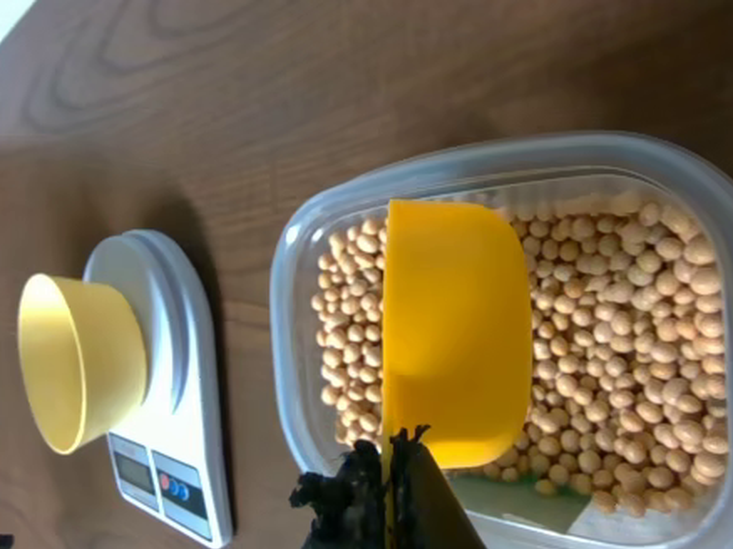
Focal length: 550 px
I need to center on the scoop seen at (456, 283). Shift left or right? right
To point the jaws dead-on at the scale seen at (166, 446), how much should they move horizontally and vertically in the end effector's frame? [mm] left: 148 mm, down: 185 mm
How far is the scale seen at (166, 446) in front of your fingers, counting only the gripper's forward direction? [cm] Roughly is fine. 24 cm
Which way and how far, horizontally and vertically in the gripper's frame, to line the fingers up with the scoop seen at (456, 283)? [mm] right: 18 mm, up: 25 mm
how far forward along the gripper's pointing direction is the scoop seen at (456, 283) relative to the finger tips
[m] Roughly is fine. 0.04 m
